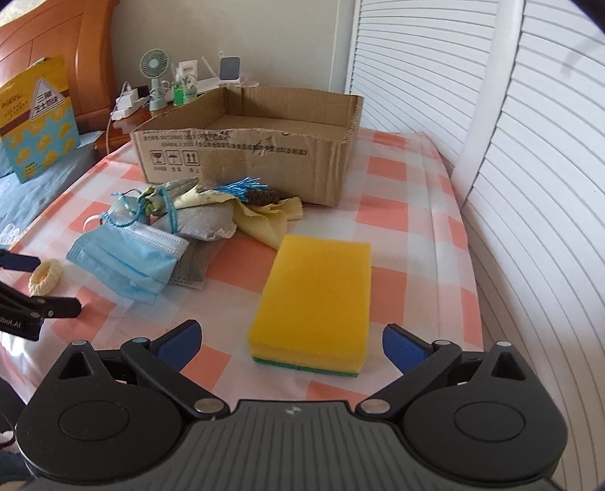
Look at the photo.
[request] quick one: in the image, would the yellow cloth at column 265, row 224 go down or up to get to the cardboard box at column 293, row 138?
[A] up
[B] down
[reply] A
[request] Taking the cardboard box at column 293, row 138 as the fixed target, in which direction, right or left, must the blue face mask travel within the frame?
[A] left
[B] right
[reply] B
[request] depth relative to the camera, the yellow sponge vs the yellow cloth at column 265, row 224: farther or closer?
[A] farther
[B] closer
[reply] B
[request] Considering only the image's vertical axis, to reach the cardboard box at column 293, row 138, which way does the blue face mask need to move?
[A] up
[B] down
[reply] A
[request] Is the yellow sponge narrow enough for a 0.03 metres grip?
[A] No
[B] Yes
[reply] A
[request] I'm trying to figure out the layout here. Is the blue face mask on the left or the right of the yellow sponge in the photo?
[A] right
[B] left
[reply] B
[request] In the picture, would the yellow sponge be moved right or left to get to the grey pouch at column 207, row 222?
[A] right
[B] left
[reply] B
